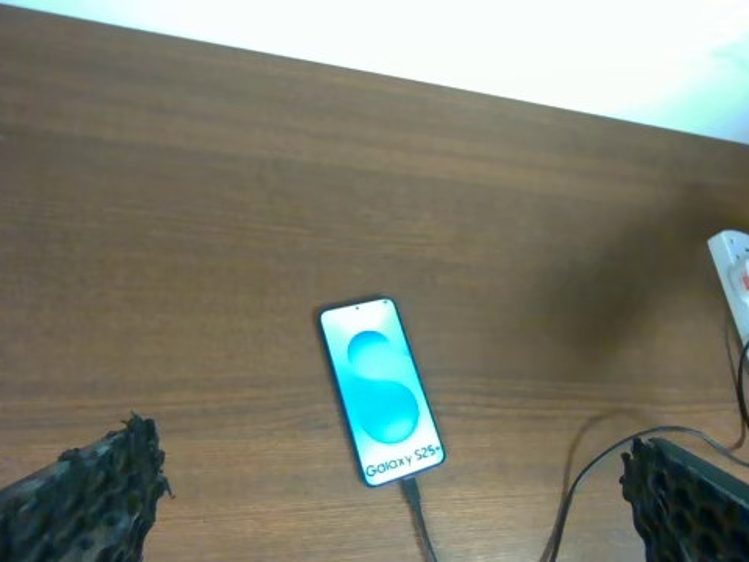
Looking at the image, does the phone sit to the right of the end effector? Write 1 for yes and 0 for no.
0
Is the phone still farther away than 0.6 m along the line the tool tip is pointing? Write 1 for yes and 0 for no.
0
